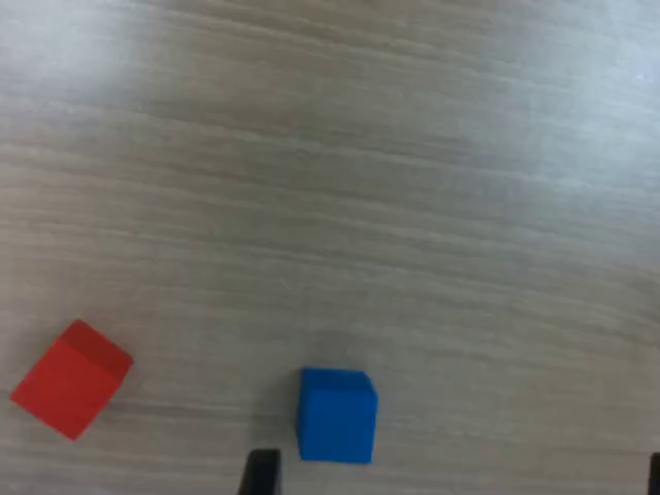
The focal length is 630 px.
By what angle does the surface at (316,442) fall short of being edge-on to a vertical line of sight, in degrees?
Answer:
89 deg
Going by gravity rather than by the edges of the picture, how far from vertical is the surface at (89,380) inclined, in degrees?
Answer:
87 deg
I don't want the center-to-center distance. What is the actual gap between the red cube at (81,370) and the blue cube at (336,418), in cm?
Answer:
6.0 cm
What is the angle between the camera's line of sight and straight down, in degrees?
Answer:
11 deg
